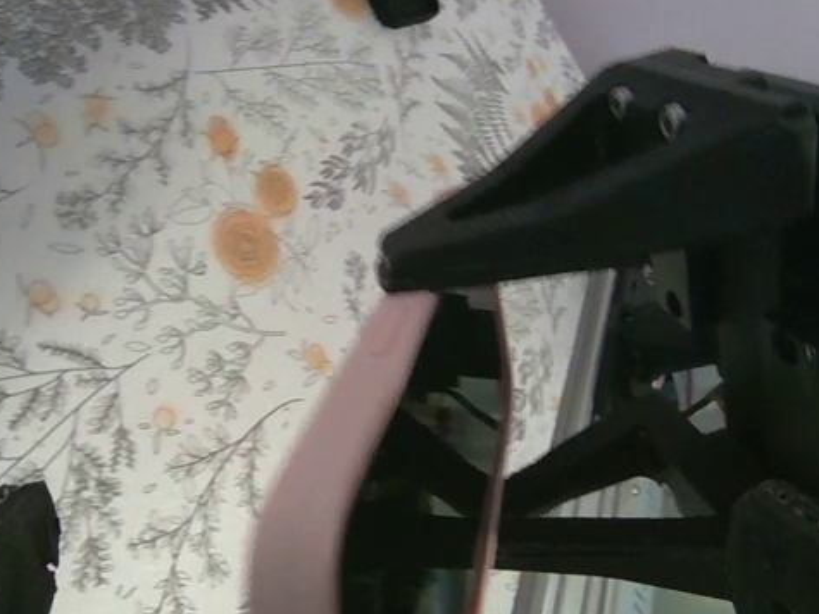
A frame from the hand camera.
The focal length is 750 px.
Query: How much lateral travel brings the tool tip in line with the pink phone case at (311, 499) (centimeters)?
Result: left by 1.1
